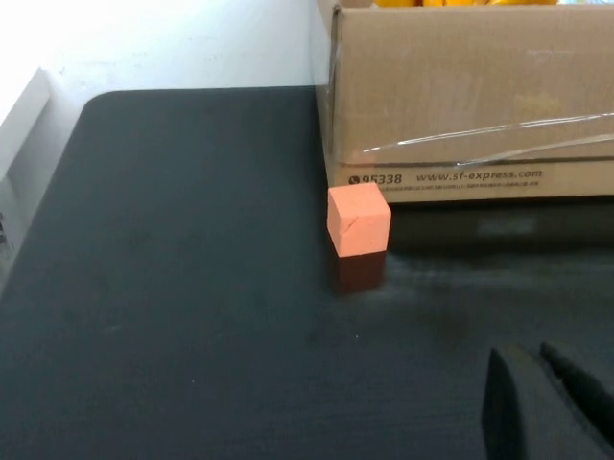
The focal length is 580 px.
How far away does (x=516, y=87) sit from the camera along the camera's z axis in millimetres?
384

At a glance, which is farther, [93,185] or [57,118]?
[57,118]

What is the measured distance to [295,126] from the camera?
55.5 centimetres

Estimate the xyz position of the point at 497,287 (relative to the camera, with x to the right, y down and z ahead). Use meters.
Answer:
(0.129, 0.032, 0.386)

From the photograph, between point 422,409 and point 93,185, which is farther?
point 93,185

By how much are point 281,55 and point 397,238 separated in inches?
10.59

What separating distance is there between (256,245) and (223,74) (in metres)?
0.260

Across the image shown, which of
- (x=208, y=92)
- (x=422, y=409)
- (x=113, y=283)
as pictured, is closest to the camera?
(x=422, y=409)

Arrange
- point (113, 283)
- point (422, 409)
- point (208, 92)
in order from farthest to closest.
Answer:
1. point (208, 92)
2. point (113, 283)
3. point (422, 409)

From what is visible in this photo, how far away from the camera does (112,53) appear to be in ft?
1.923

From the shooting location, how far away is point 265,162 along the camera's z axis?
508mm

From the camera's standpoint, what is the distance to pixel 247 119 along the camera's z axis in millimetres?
566

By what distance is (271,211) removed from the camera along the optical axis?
0.453 m

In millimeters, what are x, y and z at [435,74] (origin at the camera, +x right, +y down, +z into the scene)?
(85, -106, 376)

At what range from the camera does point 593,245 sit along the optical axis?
41.7cm

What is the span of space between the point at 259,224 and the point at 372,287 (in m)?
0.105

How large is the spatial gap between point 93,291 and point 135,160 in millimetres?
163

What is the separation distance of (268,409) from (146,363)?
0.263ft

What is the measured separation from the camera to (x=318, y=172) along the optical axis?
494mm

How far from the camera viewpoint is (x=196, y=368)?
1.115ft

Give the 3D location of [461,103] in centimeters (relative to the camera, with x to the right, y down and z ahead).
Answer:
(10.7, -9.1, 39.0)

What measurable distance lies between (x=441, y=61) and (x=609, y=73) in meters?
0.111
